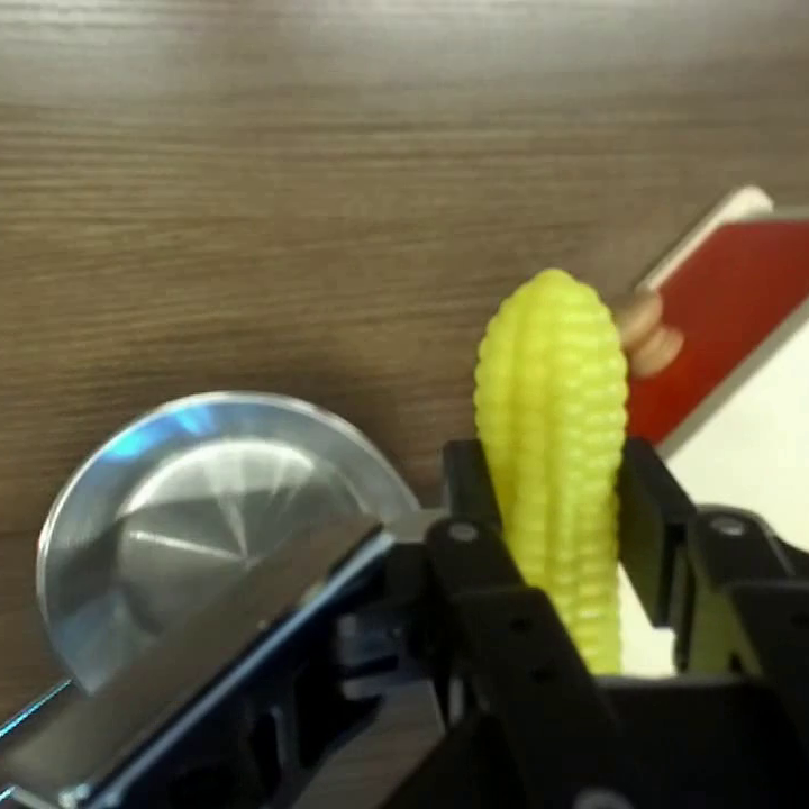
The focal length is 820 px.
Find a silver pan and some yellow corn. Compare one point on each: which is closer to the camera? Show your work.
Silver pan: pixel (241, 467), depth ~ 31.8 cm
Yellow corn: pixel (550, 397), depth ~ 15.7 cm
Compare the depths: 15.7 < 31.8
Closer to the camera: yellow corn
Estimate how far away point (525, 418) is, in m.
0.160
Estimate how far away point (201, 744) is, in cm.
9.2
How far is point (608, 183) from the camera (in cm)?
31.1
